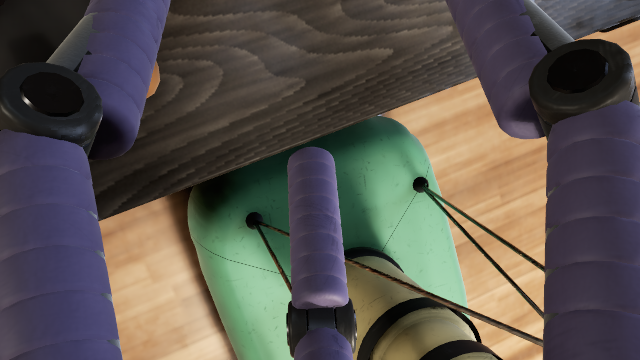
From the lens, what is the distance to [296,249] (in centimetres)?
14.0

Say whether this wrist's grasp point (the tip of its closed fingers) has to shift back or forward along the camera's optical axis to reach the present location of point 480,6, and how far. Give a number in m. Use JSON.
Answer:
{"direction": "back", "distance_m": 0.027}

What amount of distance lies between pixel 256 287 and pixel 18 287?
2.814 feet

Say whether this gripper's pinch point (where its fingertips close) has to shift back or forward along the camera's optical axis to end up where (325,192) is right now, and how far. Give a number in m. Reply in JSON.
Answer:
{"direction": "forward", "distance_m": 0.021}

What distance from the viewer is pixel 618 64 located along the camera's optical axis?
77 millimetres

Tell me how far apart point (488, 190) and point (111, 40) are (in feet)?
4.009

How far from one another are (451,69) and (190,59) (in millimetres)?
160

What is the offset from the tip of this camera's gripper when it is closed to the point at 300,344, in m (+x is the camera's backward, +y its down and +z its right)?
(-0.002, 0.063, -0.002)

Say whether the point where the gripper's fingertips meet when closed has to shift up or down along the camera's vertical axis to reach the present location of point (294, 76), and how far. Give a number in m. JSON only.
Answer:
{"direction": "up", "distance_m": 0.035}

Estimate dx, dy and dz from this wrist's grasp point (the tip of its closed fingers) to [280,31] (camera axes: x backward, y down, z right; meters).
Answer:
(-0.183, -0.058, -0.020)

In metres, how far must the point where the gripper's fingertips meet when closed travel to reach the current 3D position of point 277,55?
0.192

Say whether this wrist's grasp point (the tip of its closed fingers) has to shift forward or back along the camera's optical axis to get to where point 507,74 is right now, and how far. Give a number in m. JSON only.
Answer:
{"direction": "back", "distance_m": 0.040}

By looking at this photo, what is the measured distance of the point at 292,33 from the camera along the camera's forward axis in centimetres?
31.3

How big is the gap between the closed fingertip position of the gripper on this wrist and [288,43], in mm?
194

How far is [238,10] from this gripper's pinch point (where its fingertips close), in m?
0.191

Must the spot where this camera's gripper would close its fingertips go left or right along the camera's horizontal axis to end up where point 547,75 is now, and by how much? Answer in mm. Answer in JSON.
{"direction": "right", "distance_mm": 36}

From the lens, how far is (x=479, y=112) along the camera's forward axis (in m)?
1.192

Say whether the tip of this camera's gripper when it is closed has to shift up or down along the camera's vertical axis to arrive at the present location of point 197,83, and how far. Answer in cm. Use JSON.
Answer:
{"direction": "up", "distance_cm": 2.8}

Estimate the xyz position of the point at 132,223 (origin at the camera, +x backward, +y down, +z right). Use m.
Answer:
(-1.015, 0.080, -0.343)

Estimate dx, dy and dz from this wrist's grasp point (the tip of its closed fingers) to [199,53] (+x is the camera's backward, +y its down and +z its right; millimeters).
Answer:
(-172, -44, -63)
